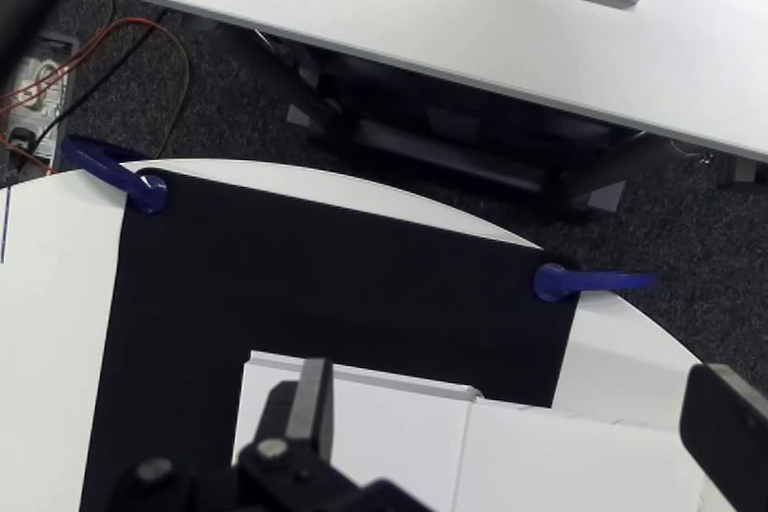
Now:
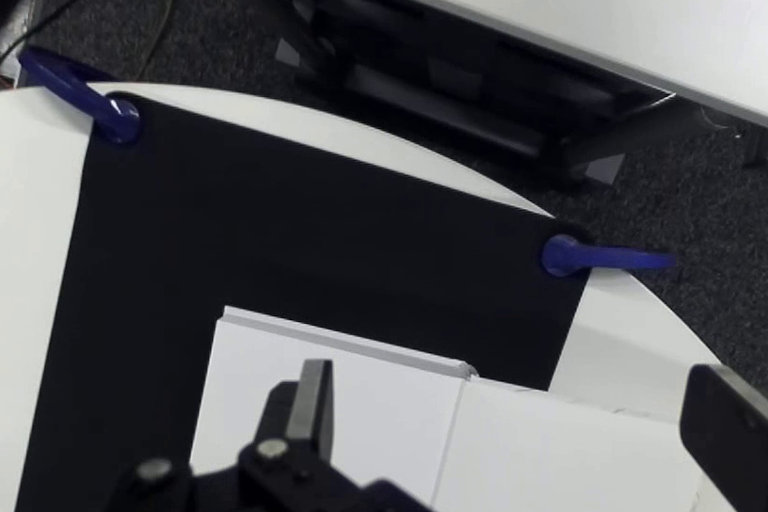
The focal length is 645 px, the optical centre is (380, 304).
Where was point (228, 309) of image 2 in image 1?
[253, 353]
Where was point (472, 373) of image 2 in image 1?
[478, 395]
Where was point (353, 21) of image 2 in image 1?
[356, 80]
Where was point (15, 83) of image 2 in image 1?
[51, 163]
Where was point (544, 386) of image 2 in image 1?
[547, 403]
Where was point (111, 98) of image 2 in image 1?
[141, 174]
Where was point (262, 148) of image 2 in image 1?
[275, 207]
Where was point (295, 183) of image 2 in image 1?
[306, 236]
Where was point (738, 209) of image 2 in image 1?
[743, 226]
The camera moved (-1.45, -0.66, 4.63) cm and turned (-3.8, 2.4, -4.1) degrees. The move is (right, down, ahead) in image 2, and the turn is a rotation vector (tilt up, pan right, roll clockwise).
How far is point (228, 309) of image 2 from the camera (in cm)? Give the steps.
In image 1: (253, 353)
Lens distortion: small
Corrected for the turn = (253, 353) rotated by (3.8, -2.4, 4.1) degrees = (223, 300)
Disparity in y = 300 - 309 = -9 px, too small to triangulate
Estimated depth ≈ 47.9 cm
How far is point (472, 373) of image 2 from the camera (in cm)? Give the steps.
In image 1: (478, 395)
Lens distortion: small
Corrected for the turn = (478, 395) rotated by (3.8, -2.4, 4.1) degrees = (445, 357)
Disparity in x = 445 - 472 = -27 px
Pixels from centre = 445 - 380 = 65 px
Depth = (focal length * move right - pixels from centre * move ahead) / disparity = (645 * (-1.45) - 65 * 4.63) / (-27) = (-935.25 - 300.95) / (-27) = -1236.2 / (-27) = 45.8 cm
